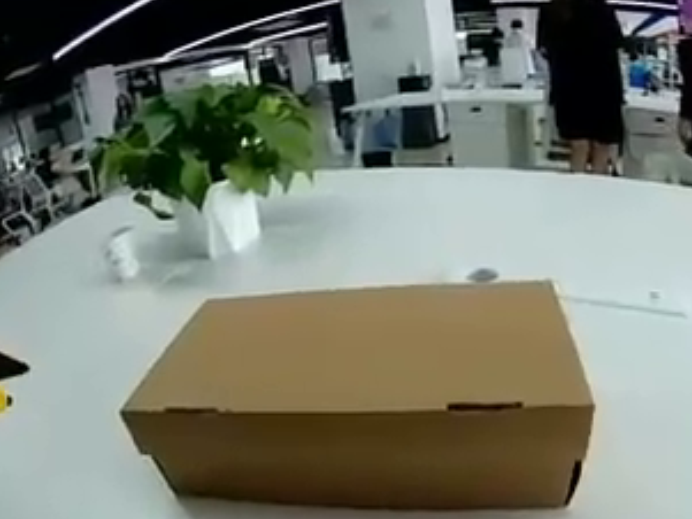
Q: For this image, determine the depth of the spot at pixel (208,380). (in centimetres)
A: 30.7 centimetres, roughly.
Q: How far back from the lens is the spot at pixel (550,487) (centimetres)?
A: I'd say 25.3 centimetres.
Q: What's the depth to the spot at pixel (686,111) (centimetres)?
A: I'd say 213.2 centimetres.
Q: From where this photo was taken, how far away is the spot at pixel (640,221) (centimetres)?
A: Its depth is about 69.7 centimetres.
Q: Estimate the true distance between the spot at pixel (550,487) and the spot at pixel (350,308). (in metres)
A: Around 0.192 metres.
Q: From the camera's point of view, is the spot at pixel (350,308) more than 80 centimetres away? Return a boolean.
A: False
